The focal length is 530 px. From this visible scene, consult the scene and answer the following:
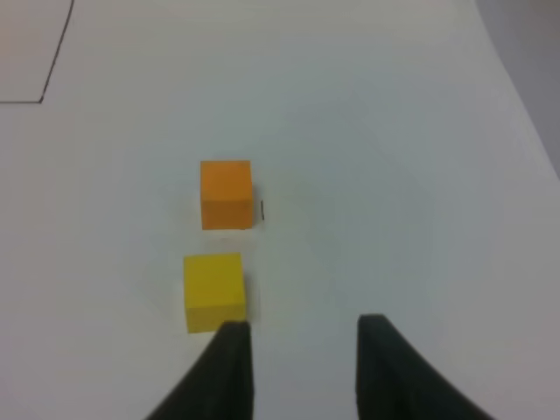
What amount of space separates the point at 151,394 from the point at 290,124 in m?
0.277

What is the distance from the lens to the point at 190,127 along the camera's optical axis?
48.8 cm

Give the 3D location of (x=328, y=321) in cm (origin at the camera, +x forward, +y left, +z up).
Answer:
(37.8, -3.6, -7.7)

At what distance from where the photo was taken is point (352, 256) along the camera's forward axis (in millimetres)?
414

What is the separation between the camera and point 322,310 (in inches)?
15.07

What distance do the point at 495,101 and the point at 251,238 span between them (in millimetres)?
309

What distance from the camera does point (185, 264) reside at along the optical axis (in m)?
0.356

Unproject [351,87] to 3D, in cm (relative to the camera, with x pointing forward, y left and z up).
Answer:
(54.7, -7.6, 13.0)

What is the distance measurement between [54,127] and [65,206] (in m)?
0.090

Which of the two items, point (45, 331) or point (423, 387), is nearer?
point (423, 387)

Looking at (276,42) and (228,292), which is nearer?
(228,292)

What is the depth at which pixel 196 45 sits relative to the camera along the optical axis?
56.5 cm

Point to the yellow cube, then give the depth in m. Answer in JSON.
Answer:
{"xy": [214, 291], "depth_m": 0.347}

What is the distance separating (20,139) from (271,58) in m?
0.261

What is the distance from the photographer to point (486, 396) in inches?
13.79

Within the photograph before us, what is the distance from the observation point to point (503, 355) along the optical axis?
1.214 feet

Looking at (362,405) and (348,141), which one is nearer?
(362,405)

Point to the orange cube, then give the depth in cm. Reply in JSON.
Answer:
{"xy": [226, 195], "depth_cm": 39.4}

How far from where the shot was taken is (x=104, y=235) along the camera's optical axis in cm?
40.8
